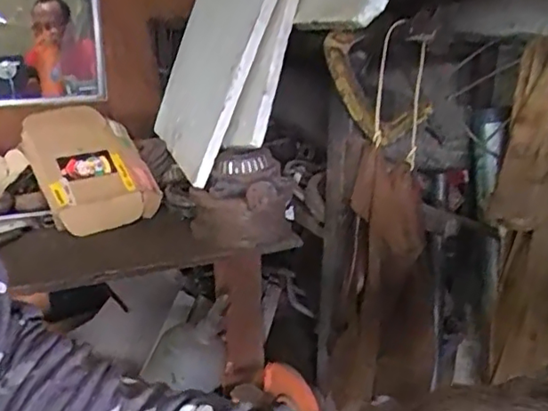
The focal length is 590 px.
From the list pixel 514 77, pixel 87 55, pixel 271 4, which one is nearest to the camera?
pixel 271 4

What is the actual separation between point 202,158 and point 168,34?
31.80 inches

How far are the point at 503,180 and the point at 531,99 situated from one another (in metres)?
0.15

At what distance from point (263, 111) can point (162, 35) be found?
920mm

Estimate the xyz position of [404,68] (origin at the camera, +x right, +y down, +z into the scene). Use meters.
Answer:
(0.269, -0.281, 1.212)

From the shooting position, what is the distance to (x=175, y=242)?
4.207 feet

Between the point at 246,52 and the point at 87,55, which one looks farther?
the point at 87,55

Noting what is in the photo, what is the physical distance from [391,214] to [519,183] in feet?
0.81

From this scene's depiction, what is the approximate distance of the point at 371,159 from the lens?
101.5 cm

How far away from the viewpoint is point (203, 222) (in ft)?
4.15

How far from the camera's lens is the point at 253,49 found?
3.616 ft

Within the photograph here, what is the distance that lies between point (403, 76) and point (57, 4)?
1.79 meters

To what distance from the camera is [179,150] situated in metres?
1.41

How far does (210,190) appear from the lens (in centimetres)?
121.8

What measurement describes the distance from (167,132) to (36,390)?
1.27m

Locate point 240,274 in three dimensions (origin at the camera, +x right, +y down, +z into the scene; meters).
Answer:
(-0.073, 0.151, 1.291)

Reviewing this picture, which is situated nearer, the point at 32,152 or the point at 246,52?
the point at 246,52

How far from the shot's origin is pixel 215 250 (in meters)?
1.24

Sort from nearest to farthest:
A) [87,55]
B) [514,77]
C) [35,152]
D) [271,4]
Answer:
1. [271,4]
2. [514,77]
3. [35,152]
4. [87,55]

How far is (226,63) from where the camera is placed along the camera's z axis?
1.20 meters

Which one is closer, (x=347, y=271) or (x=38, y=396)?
(x=38, y=396)

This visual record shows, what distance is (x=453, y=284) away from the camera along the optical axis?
4.828ft

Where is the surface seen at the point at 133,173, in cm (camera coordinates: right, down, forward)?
(-33.3, -7.5, 139.6)
